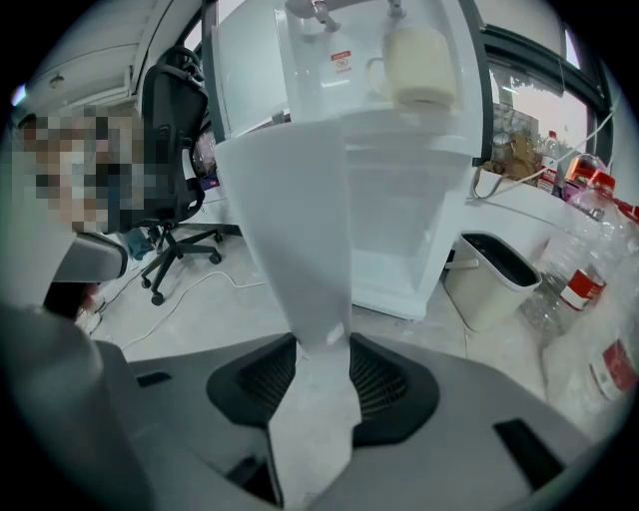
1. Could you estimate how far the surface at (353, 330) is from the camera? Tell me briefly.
Close to 38.3 cm.
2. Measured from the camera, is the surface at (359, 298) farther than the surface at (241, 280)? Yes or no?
no
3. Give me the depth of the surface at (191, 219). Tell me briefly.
The camera is 140.3 cm from the surface at (191, 219).
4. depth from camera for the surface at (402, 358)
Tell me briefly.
6.2 cm or so.
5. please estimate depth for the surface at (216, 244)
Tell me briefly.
Roughly 100.5 cm.
